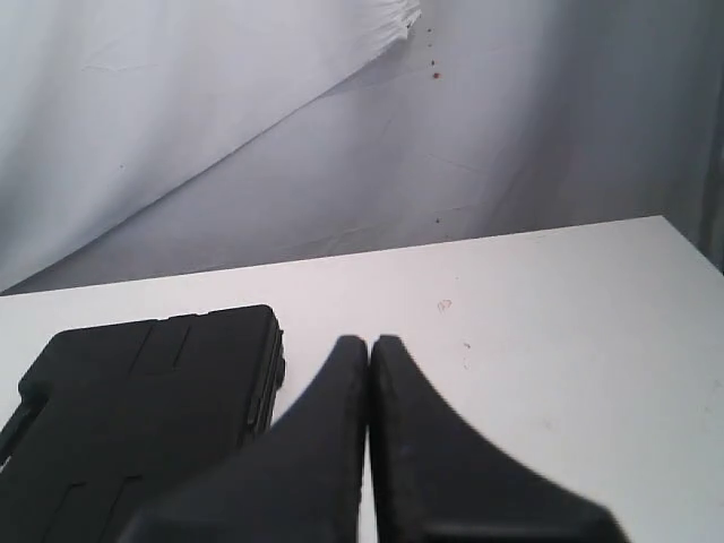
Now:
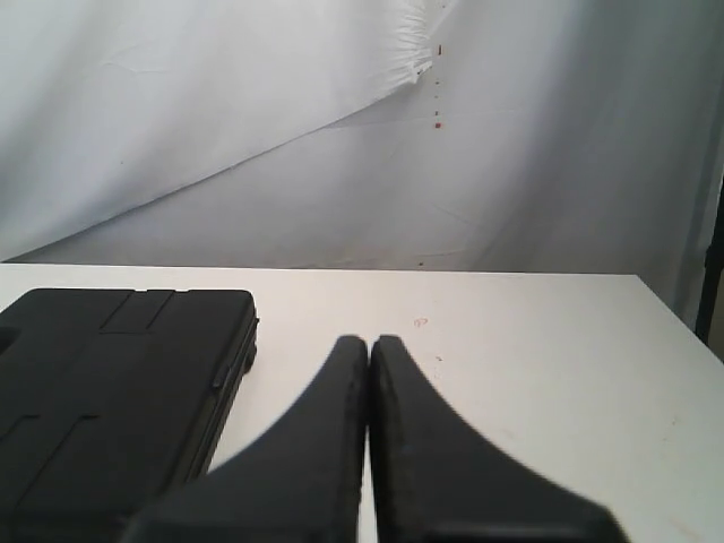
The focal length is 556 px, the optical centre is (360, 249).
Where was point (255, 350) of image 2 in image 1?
[283, 363]
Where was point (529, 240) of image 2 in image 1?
[546, 180]
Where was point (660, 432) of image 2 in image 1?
[699, 401]
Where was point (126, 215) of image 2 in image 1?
[135, 217]
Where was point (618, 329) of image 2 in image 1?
[647, 285]
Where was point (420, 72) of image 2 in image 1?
[409, 25]
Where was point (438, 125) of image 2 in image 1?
[436, 75]
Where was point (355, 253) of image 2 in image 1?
[369, 220]
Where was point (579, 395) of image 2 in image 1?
[613, 368]
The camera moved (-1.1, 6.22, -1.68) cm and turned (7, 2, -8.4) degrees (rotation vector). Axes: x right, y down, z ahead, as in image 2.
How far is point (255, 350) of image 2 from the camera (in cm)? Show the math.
Match in image 1: (283, 363)
Lens distortion: small
With the camera's turn undone = (283, 363) rotated by (-7, -2, 8.4) degrees = (239, 422)
Disparity in y = 422 − 350 = 72 px
Pixels from centre = 422 − 249 = 173 px
Depth = (focal length × move down − pixels from centre × move ahead) / disparity = (556 × 6.22 − 173 × (-1.68)) / 72 = (3458.32 − (-290.64)) / 72 = 3748.96 / 72 = 52.1 cm
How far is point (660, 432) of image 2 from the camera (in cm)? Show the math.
Match in image 1: (699, 401)
Lens distortion: small
With the camera's turn undone = (699, 401) rotated by (-7, -2, 8.4) degrees = (657, 522)
Disparity in y = 522 − 432 = 90 px
Pixels from centre = 522 − 249 = 273 px
Depth = (focal length × move down − pixels from centre × move ahead) / disparity = (556 × 6.22 − 273 × (-1.68)) / 90 = (3458.32 − (-458.64)) / 90 = 3916.96 / 90 = 43.5 cm
